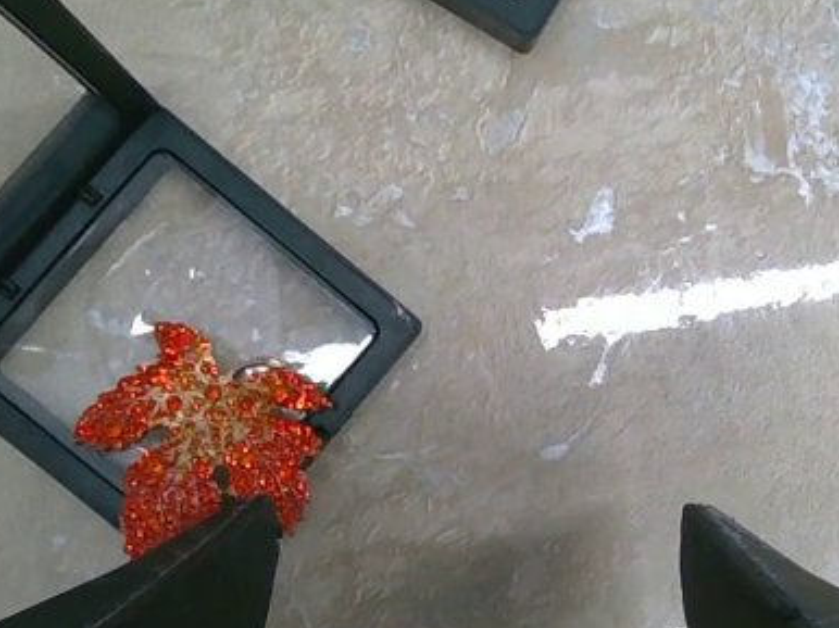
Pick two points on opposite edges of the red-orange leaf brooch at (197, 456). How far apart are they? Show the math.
Real size ≈ 4.3 cm
Edge pixels: (87, 411), (308, 502)
Size in the image = sqrt((308 - 87)^2 + (502 - 411)^2) = 239 px
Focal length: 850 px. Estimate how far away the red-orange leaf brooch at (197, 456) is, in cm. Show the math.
Distance from the camera = focal length * real size / size in the image = 850 * 4.3 / 239 = 15.3 cm
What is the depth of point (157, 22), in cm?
17.4
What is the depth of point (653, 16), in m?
0.184
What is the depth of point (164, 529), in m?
0.158
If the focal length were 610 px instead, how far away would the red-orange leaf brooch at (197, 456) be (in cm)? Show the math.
Distance from the camera = focal length * real size / size in the image = 610 * 4.3 / 239 = 11.0 cm
